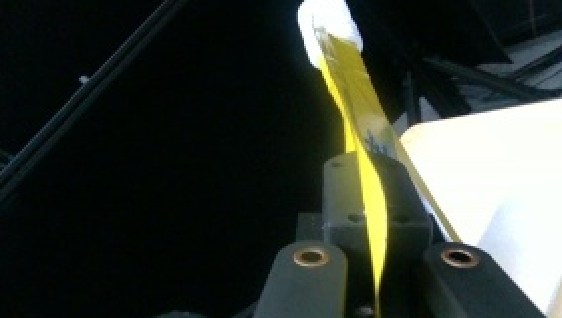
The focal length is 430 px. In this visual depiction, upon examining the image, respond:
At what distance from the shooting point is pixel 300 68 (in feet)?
4.245

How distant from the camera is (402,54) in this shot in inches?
55.46

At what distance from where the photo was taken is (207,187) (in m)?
1.148

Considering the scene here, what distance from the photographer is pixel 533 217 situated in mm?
258

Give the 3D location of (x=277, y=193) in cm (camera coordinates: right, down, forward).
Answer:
(-0.8, 10.0, 124.3)

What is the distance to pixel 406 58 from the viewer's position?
4.652 feet

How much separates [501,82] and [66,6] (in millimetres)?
1229

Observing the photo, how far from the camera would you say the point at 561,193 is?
0.245 m

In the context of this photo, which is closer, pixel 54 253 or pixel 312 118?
pixel 54 253

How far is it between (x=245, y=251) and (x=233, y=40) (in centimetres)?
57.3

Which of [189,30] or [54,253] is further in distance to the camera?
[189,30]

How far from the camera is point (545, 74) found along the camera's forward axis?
1.420 metres

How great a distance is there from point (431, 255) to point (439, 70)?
4.928 feet

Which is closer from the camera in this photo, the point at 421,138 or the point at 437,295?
the point at 437,295

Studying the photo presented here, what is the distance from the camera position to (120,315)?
1.033 m

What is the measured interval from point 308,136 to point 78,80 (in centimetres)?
61.9

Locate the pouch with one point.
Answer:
(364, 179)

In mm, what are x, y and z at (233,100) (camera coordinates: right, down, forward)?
(-126, -158, 1188)

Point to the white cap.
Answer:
(326, 24)
